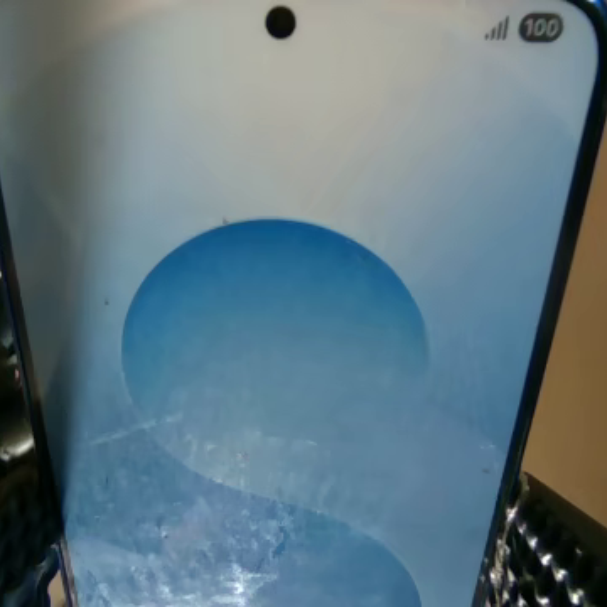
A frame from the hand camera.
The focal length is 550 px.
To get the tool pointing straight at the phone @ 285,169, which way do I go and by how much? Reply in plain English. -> The gripper is lined up with the phone @ 285,169 once it moves 0.2 centimetres to the right and 5.7 centimetres up.
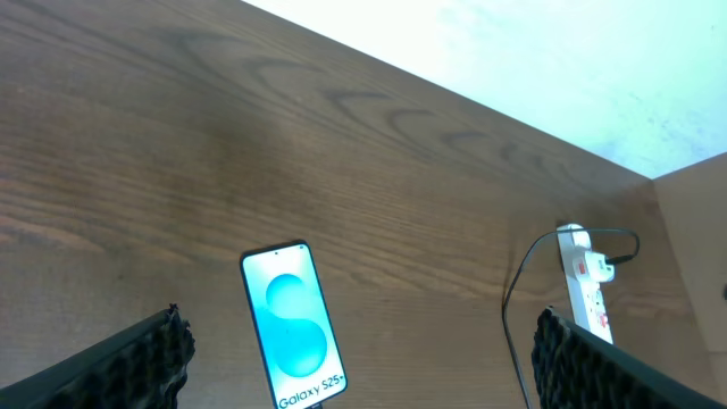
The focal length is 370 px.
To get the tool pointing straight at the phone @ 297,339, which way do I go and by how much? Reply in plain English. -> The gripper is lined up with the phone @ 297,339 once it moves 6.9 centimetres to the left and 20.9 centimetres down.
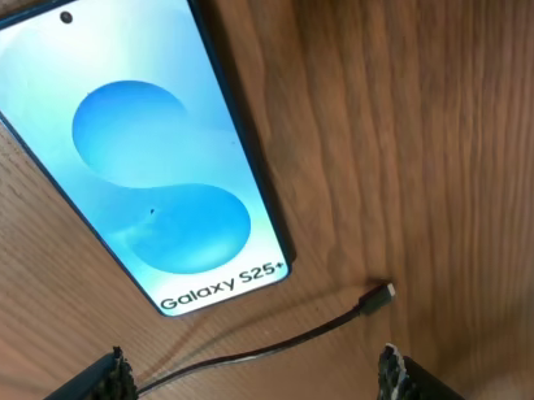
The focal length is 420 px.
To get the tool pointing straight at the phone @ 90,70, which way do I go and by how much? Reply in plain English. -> The gripper is lined up with the phone @ 90,70 once it moves 5.5 centimetres to the left and 5.8 centimetres up.
